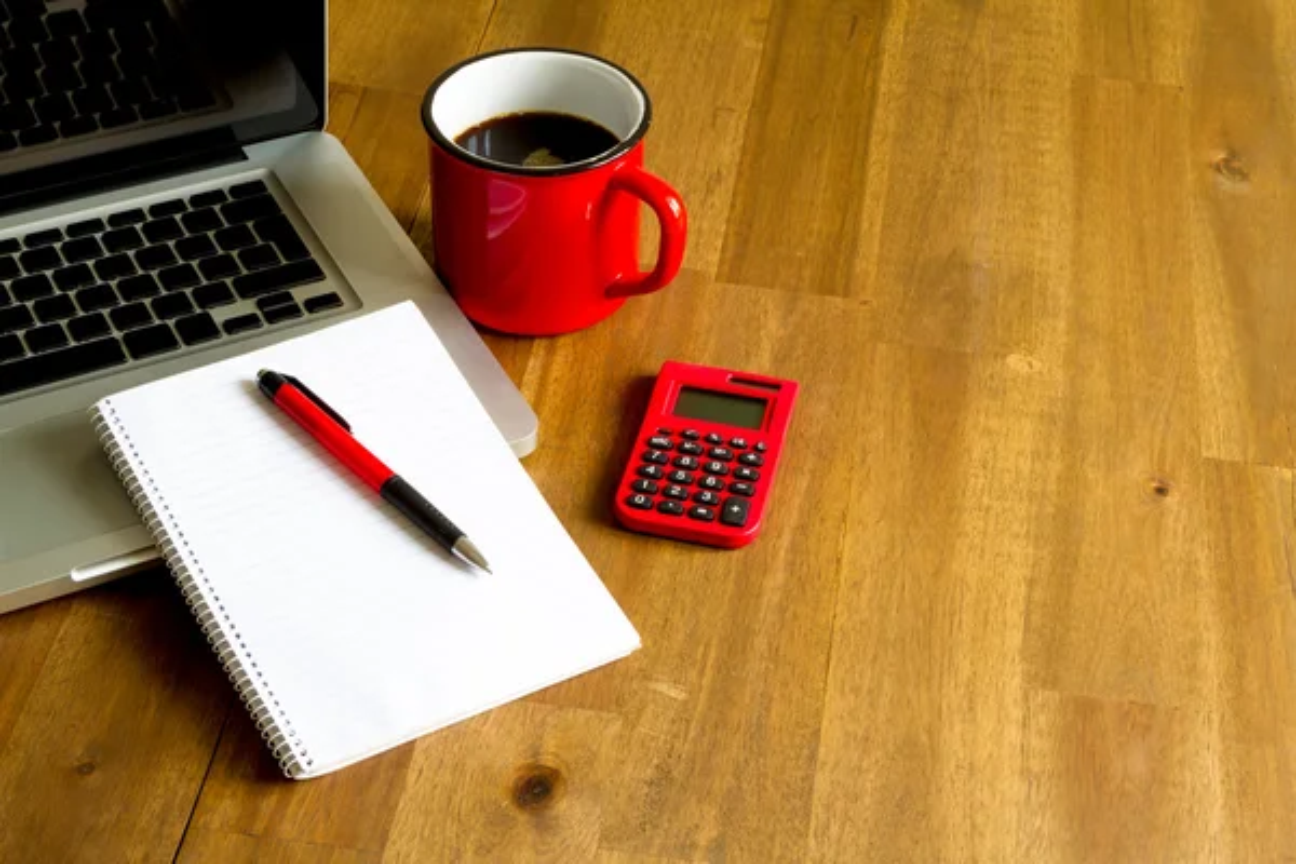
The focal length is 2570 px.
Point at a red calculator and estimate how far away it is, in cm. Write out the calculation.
Position in the image: (705, 454)
Endpoints: (659, 534), (752, 374)
Span in the image = √((752 − 659)² + (534 − 374)²) = 185 px
Physical span ≈ 8.0 cm
Depth = focal length × physical span / span in the image = 2570 × 8.0 / 185 = 111.1 cm
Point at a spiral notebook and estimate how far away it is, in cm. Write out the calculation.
Position in the image: (348, 554)
Endpoints: (132, 389), (551, 683)
Span in the image = √((551 − 132)² + (683 − 389)²) = 512 px
Physical span ≈ 21.1 cm
Depth = focal length × physical span / span in the image = 2570 × 21.1 / 512 = 105.9 cm
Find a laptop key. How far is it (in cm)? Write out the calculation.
Position in the image: (277, 279)
Endpoints: (234, 288), (322, 271)
Span in the image = √((322 − 234)² + (288 − 271)²) = 90 px
Physical span ≈ 4.0 cm
Depth = focal length × physical span / span in the image = 2570 × 4.0 / 90 = 114.2 cm
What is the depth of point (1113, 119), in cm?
133.6
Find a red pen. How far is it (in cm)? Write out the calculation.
Position in the image: (366, 463)
Endpoints: (262, 370), (489, 571)
Span in the image = √((489 − 262)² + (571 − 370)²) = 303 px
Physical span ≈ 12.7 cm
Depth = focal length × physical span / span in the image = 2570 × 12.7 / 303 = 107.7 cm
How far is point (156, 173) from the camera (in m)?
1.187
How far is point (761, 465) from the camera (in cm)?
111.0
